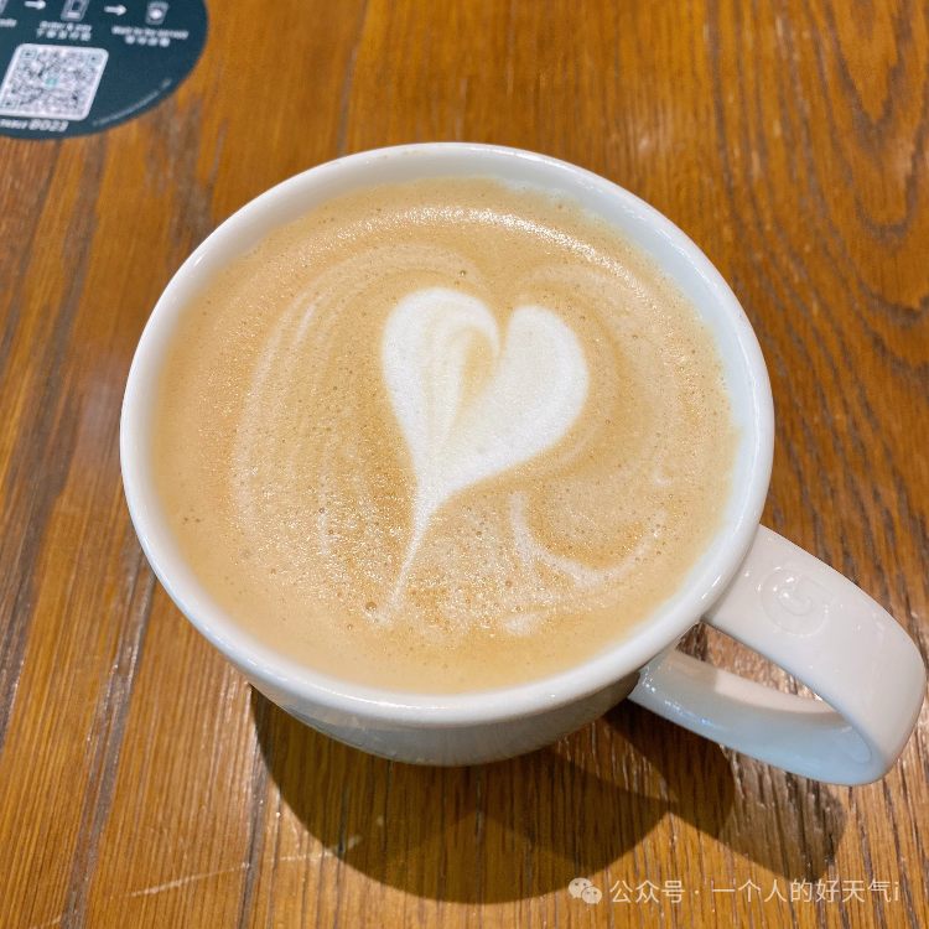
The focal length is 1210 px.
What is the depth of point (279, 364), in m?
0.21
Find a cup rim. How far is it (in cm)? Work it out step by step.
Location: (423, 702)
Edge pixels: (125, 479), (764, 494)
Size in pixels = sqrt((764 - 125)**2 + (494 - 479)**2) = 639 px
Physical size ~ 9.7 cm
Distance from the camera = focal length * physical size / size in pixels = 1210 * 9.7 / 639 = 18.4 cm
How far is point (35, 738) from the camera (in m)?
0.22
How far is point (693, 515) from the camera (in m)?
0.20
